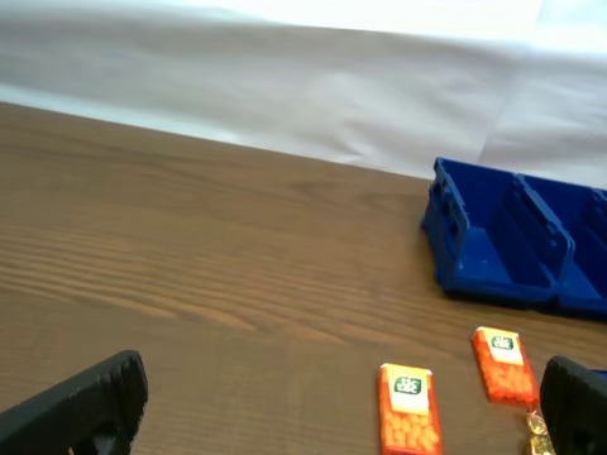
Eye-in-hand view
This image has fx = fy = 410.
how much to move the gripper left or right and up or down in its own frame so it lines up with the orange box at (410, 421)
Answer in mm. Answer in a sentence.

To line the gripper up with the orange box at (410, 421) in its own frame, it should move 42 mm right and 158 mm down.

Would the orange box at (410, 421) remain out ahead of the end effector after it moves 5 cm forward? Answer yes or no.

Yes

